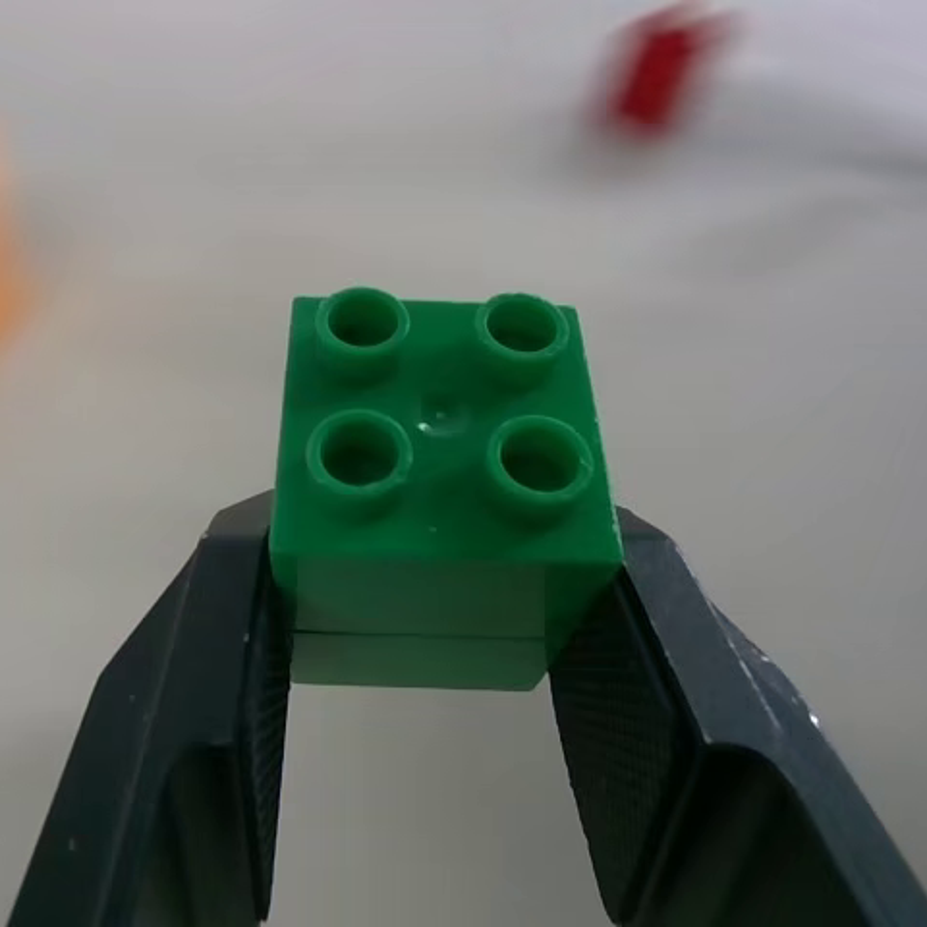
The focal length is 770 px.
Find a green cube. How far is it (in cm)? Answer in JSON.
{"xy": [447, 541], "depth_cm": 7.0}
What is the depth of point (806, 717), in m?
0.061
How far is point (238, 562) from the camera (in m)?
0.074
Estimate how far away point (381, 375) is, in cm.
8.0
